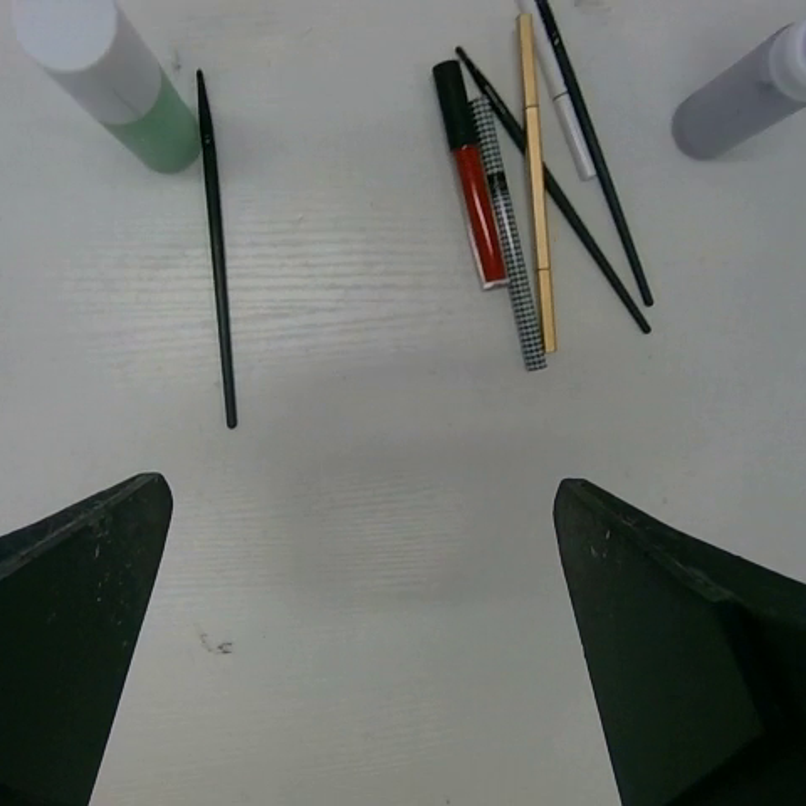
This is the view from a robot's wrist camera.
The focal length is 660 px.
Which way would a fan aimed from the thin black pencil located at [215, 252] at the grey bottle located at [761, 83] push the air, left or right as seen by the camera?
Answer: right
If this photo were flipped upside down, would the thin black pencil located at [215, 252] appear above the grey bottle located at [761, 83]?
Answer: yes
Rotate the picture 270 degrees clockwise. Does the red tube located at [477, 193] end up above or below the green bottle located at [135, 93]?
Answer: above
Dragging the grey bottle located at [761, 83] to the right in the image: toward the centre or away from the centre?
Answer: away from the centre
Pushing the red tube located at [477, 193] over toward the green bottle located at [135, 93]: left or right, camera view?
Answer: left
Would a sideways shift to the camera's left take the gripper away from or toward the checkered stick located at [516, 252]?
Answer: away from
